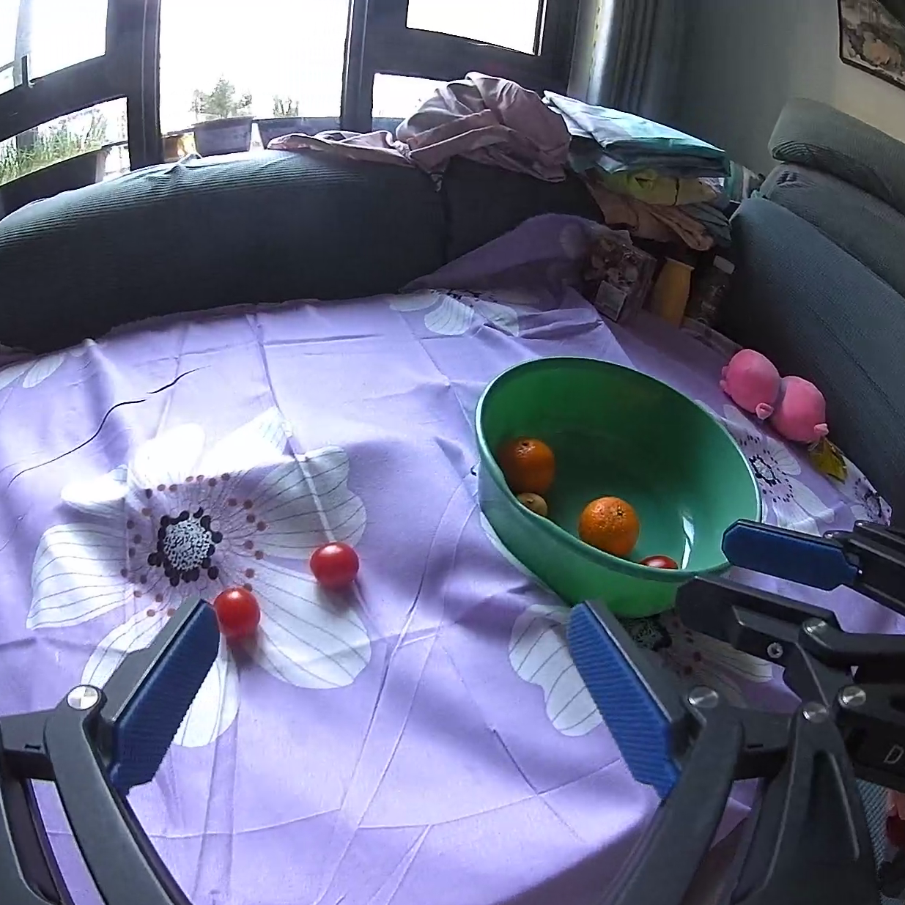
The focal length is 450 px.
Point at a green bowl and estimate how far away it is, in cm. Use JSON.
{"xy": [623, 434], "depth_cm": 34.6}
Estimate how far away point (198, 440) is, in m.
0.33
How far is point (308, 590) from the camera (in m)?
0.26
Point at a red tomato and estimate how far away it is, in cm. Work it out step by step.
Location: (333, 563)
Edge pixels: (313, 573), (358, 558)
Apparent span = √((358 - 313)² + (573 - 558)²) = 47 px
Real span ≈ 2.8 cm
Depth = focal length · real span / apparent span = 450 · 2.8 / 47 = 26.8 cm
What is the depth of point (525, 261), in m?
0.60
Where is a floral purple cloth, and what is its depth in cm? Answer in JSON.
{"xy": [403, 769], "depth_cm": 18.4}
